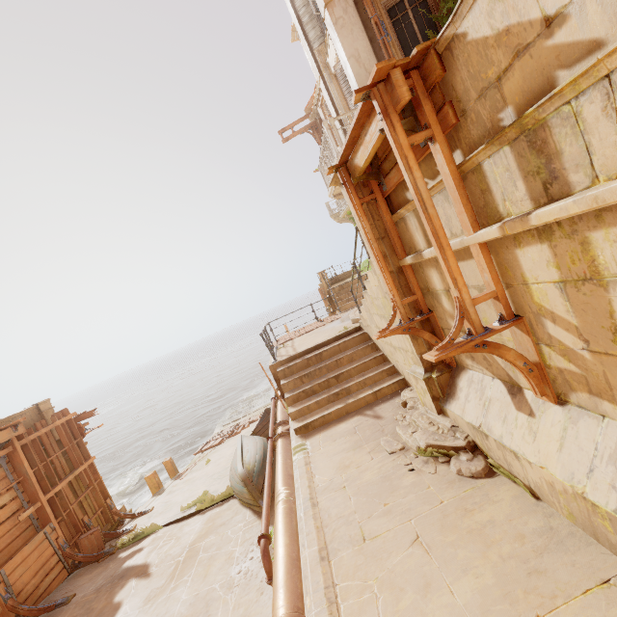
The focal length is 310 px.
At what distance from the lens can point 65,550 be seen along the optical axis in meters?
9.23

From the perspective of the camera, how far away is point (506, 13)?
6.79ft

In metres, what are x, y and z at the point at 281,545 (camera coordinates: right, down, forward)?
(-0.44, 3.92, 5.11)

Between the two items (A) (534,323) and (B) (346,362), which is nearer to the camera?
(A) (534,323)

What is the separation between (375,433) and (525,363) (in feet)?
11.5

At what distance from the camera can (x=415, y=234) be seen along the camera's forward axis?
14.1ft

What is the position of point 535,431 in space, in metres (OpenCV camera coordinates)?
(2.36, 1.28, 3.20)

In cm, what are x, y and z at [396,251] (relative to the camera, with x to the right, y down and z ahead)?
(137, -89, 481)

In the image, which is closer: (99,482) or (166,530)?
(166,530)

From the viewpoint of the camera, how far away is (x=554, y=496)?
3.03 metres

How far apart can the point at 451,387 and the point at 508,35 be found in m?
4.17

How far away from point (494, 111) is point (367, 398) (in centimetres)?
607

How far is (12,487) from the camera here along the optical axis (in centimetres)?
896

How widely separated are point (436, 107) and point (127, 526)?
14.4 m

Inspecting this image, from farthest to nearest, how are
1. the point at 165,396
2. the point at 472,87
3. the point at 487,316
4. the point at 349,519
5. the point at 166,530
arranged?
the point at 165,396
the point at 166,530
the point at 349,519
the point at 487,316
the point at 472,87

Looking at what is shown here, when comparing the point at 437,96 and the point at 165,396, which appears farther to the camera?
the point at 165,396

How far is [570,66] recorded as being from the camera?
1857 millimetres

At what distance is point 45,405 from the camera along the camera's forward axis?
1131 centimetres

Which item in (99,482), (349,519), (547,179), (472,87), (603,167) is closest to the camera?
(603,167)

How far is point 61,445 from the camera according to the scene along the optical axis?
11242 mm

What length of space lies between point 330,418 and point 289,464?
66.3 inches

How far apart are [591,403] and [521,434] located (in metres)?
0.89

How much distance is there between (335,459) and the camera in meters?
5.62
